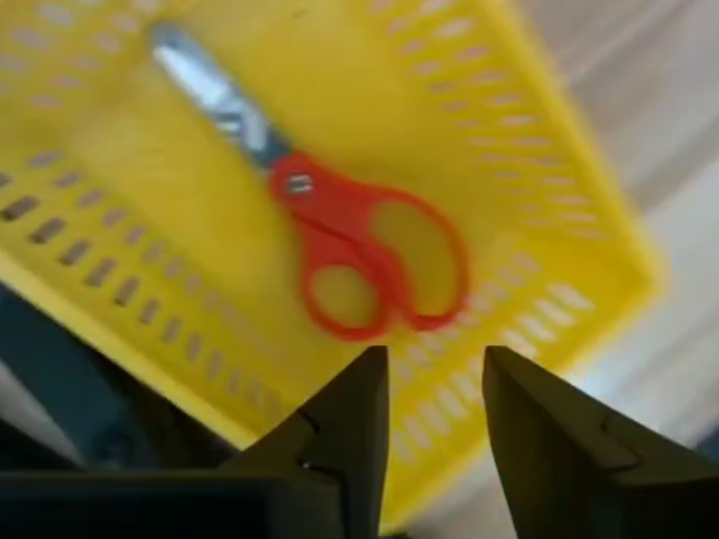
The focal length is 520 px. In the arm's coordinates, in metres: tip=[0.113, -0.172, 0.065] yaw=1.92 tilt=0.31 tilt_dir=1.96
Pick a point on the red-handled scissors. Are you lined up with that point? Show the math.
Red-handled scissors: pixel (331, 203)
Spot straight below the gripper: (363, 272)
Offset right in the picture: about -0.009 m
Offset up in the picture: about 0.024 m
Picture right, in the arm's axes = (cos(yaw), sin(yaw)) = (cos(1.92), sin(1.92)) = (-0.342, 0.940)
Picture up, in the arm's axes = (-sin(yaw), cos(yaw)) = (-0.940, -0.342)
Move = offset right * picture right + offset up * picture up = -0.009 * (-0.342, 0.940) + 0.024 * (-0.940, -0.342) = (-0.019, -0.017) m
New position = tip + move = (0.113, -0.172) + (-0.019, -0.017) = (0.094, -0.189) m
Length of the move = sqrt((-0.019)^2 + (-0.017)^2) = 0.025 m
Lined up (within 0.02 m)? 0.025 >= 0.02, so no
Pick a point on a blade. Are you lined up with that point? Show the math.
Blade: pixel (200, 78)
Spot straight below the gripper: (363, 272)
Offset right in the picture: about -0.045 m
Offset up in the picture: about 0.060 m
Picture right, in the arm's axes = (cos(yaw), sin(yaw)) = (cos(1.92), sin(1.92)) = (-0.342, 0.940)
Picture up, in the arm's axes = (-sin(yaw), cos(yaw)) = (-0.940, -0.342)
Move = offset right * picture right + offset up * picture up = -0.045 * (-0.342, 0.940) + 0.060 * (-0.940, -0.342) = (-0.041, -0.063) m
New position = tip + move = (0.113, -0.172) + (-0.041, -0.063) = (0.072, -0.235) m
Length of the move = sqrt((-0.041)^2 + (-0.063)^2) = 0.075 m
Lined up (within 0.02 m)? 0.075 >= 0.02, so no
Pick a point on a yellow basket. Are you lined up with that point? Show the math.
Yellow basket: pixel (64, 170)
Spot straight below the gripper: (363, 272)
Offset right in the picture: about -0.081 m
Offset up in the picture: about 0.037 m
Picture right, in the arm's axes = (cos(yaw), sin(yaw)) = (cos(1.92), sin(1.92)) = (-0.342, 0.940)
Picture up, in the arm's axes = (-sin(yaw), cos(yaw)) = (-0.940, -0.342)
Move = offset right * picture right + offset up * picture up = -0.081 * (-0.342, 0.940) + 0.037 * (-0.940, -0.342) = (-0.007, -0.089) m
New position = tip + move = (0.113, -0.172) + (-0.007, -0.089) = (0.106, -0.261) m
Length of the move = sqrt((-0.007)^2 + (-0.089)^2) = 0.089 m
Lined up (within 0.02 m)? 0.089 >= 0.02, so no
